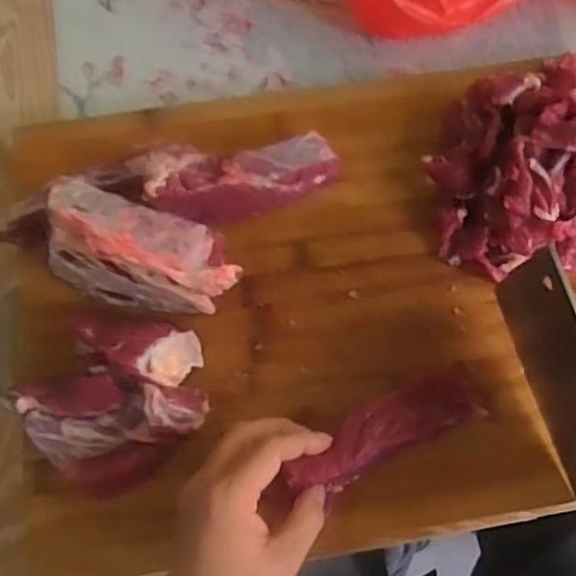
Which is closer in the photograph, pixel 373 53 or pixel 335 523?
pixel 335 523

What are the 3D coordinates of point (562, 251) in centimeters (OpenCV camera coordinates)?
(19.6, -2.6, 46.0)

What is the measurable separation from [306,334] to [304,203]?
99 mm

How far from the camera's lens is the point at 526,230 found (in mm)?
453

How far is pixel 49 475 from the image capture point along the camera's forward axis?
1.542 ft

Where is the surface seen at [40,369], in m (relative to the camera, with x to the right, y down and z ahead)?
(-0.162, 0.058, 0.494)

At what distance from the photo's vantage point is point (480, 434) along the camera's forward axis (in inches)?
17.61

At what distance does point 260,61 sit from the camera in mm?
625

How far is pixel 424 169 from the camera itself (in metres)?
0.501

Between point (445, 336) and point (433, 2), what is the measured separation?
0.874 feet

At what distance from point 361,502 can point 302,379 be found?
9.4 cm

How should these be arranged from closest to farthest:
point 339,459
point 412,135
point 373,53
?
point 339,459, point 412,135, point 373,53

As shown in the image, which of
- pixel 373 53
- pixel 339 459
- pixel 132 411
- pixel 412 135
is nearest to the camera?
pixel 339 459

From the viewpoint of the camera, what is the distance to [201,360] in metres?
0.490

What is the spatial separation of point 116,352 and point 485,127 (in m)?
0.301

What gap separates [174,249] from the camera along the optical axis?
1.516 ft

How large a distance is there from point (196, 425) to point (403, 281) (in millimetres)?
177

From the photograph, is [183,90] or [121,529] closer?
[121,529]

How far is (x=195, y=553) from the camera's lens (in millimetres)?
379

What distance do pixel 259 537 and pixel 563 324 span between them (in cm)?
21.3

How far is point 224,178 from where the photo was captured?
0.506 m

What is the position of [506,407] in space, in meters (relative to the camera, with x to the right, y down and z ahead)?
(0.152, 0.083, 0.446)

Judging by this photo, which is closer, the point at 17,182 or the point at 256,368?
the point at 256,368
